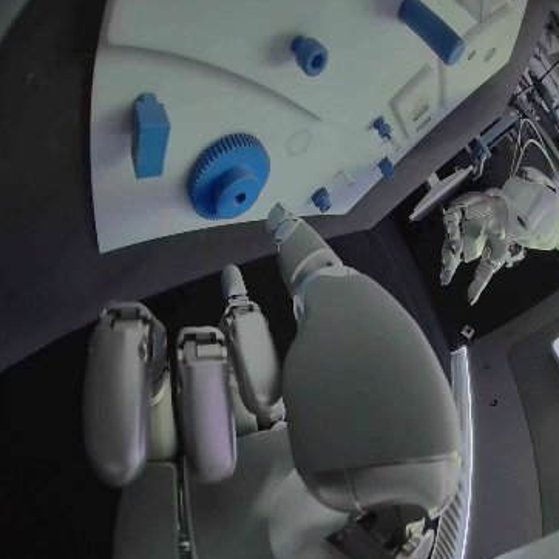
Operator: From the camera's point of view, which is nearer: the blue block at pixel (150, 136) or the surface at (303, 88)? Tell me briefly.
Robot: The blue block at pixel (150, 136), it seems.
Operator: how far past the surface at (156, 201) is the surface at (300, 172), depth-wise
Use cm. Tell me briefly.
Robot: Just about 7.4 cm.
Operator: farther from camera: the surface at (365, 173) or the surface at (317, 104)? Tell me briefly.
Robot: I'd go with the surface at (365, 173).
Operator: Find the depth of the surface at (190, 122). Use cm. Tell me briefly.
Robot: Around 9.6 cm.
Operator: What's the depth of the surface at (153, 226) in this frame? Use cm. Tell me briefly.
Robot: Around 14.2 cm.
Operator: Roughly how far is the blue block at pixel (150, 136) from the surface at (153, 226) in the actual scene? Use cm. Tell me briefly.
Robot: Approximately 9.0 cm.
